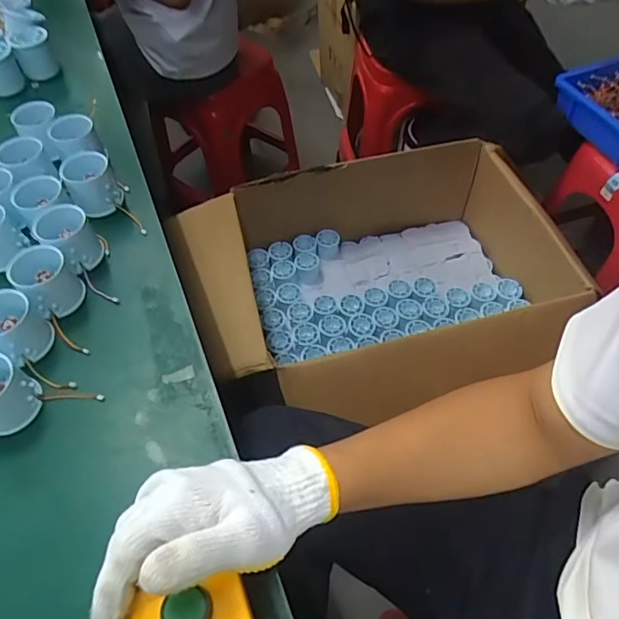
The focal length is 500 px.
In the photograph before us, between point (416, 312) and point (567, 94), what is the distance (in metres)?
0.545

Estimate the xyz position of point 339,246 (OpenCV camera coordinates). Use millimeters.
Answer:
(76, -159, 1250)

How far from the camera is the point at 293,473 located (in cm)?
35.3

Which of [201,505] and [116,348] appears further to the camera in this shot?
[116,348]

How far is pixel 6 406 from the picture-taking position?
421mm

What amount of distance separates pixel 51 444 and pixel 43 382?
6.1cm

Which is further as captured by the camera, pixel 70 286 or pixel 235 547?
pixel 70 286

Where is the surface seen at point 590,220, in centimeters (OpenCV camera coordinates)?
(78.5, -24.8, 139.4)

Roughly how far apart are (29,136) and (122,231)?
6.76 inches

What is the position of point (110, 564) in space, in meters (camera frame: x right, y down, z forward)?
(-0.117, 0.150, 0.293)

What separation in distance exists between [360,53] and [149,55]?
53.8 cm

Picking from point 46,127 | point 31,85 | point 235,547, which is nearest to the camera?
point 235,547

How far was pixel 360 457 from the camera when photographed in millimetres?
375

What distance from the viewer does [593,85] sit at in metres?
1.058

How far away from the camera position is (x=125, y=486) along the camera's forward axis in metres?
0.415

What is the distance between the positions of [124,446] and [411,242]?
0.949 meters

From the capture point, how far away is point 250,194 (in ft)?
3.589

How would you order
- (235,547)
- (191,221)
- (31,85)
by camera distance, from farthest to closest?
1. (191,221)
2. (31,85)
3. (235,547)

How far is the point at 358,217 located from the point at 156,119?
685 millimetres

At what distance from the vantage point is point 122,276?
0.531 m

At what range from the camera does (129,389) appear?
17.68 inches

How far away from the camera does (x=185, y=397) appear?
1.459ft
